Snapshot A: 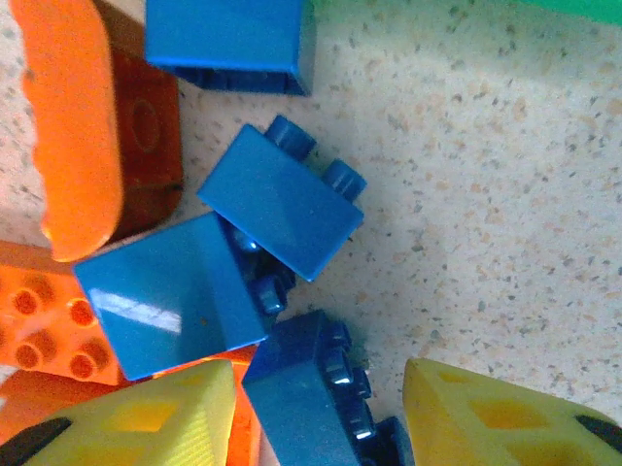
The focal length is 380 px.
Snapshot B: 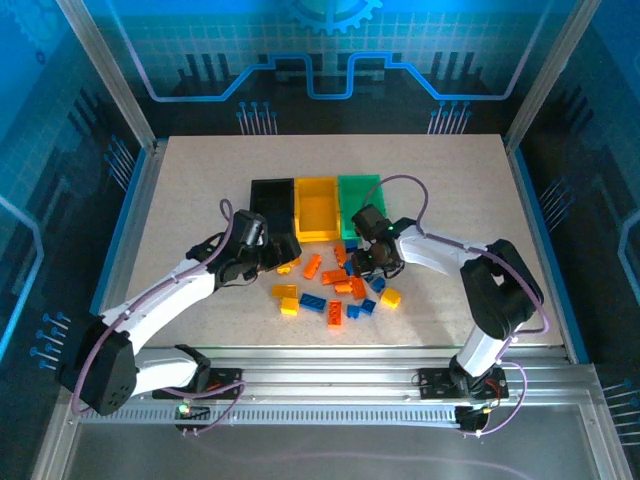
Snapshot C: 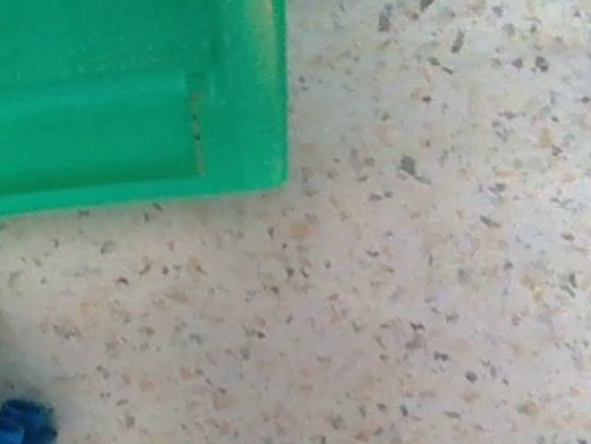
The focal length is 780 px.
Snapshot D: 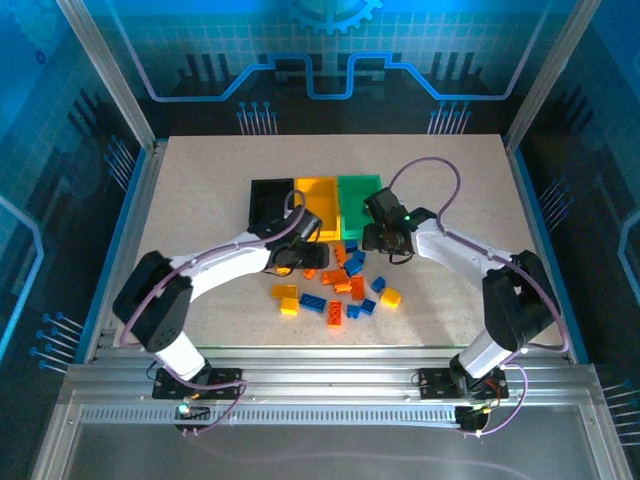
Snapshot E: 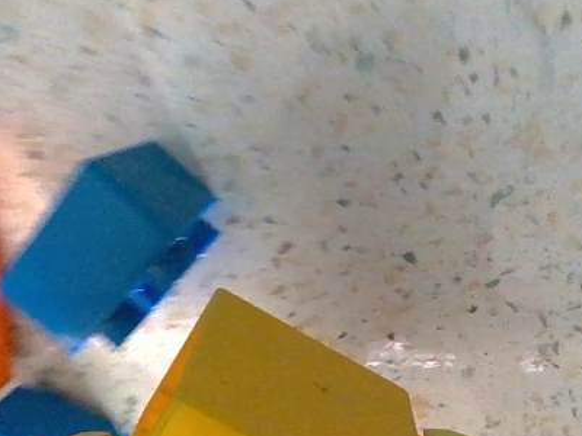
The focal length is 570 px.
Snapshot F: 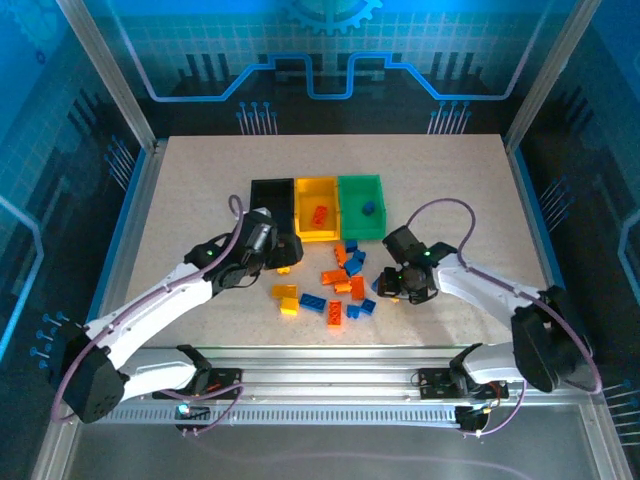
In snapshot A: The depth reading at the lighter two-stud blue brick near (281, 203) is 8.0 cm.
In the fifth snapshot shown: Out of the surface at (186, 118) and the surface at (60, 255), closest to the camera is the surface at (60, 255).
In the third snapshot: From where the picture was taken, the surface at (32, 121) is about 12.9 cm away.
